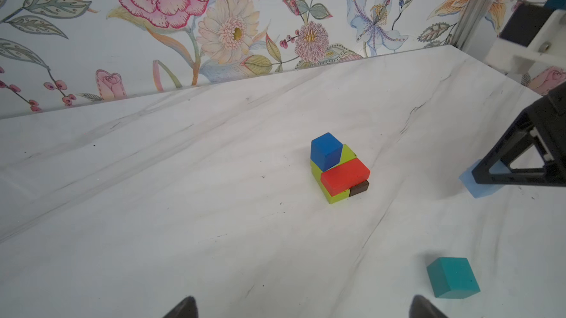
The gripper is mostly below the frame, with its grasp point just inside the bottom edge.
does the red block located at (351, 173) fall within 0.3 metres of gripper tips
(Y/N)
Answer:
Y
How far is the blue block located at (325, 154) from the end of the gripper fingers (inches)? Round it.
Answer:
8 inches
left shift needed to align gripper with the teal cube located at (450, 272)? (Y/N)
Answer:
N
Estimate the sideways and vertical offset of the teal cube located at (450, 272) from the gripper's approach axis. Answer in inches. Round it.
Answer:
6 inches right, 3 inches down
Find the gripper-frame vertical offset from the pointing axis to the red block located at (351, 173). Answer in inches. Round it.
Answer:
1 inch down
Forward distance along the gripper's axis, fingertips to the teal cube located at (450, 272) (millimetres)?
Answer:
92 millimetres
